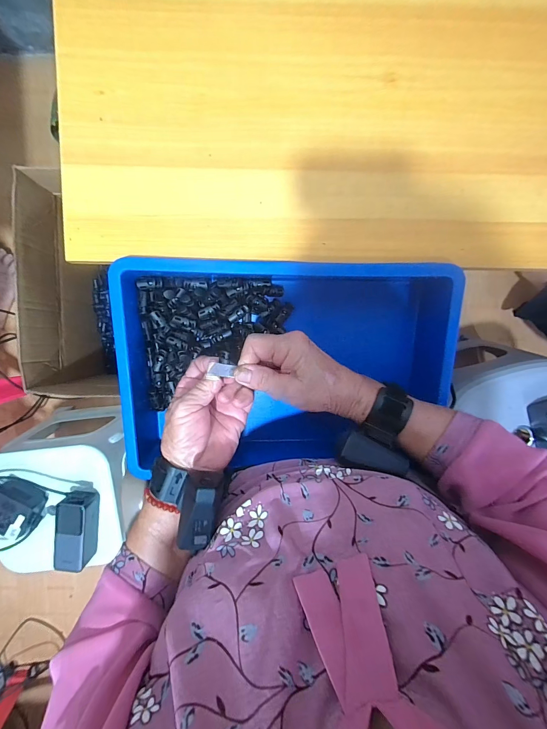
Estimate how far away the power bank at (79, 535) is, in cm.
58.7
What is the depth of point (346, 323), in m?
0.336
